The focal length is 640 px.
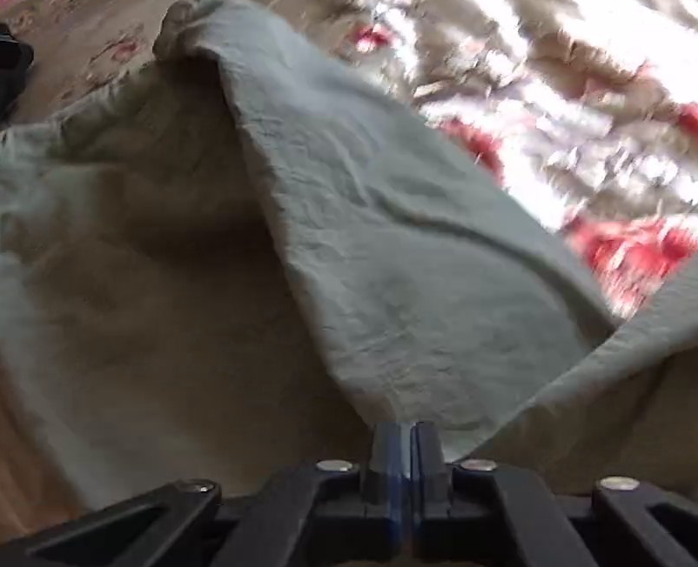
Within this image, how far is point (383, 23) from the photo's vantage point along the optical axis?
476mm

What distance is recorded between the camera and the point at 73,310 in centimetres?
32.0

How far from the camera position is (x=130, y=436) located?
27.0 cm

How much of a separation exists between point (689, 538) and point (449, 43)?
17.50 inches

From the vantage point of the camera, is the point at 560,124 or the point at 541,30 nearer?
the point at 560,124

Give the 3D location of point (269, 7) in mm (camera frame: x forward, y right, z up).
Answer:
(522, -71, 236)

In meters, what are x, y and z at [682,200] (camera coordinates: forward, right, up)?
(0.340, 0.192, 0.048)

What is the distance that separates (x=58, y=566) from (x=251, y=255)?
0.27 metres

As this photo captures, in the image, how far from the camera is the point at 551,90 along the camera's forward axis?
1.375ft

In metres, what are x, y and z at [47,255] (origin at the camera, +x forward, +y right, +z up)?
(0.345, -0.173, 0.016)

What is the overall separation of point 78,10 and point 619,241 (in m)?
0.58

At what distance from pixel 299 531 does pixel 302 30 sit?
470 mm

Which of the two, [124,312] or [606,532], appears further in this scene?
[124,312]

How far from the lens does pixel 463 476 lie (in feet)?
0.33

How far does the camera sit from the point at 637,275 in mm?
308

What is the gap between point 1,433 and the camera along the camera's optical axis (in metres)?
0.29

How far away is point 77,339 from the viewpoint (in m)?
0.31

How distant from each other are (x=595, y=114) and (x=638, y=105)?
34mm

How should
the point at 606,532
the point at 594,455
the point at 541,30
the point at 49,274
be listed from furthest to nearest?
the point at 541,30, the point at 49,274, the point at 594,455, the point at 606,532

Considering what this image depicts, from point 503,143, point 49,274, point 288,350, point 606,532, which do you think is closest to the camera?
point 606,532

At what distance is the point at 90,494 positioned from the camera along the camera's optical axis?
0.814ft

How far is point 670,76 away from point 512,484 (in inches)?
16.97

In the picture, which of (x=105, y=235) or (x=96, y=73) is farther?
(x=96, y=73)
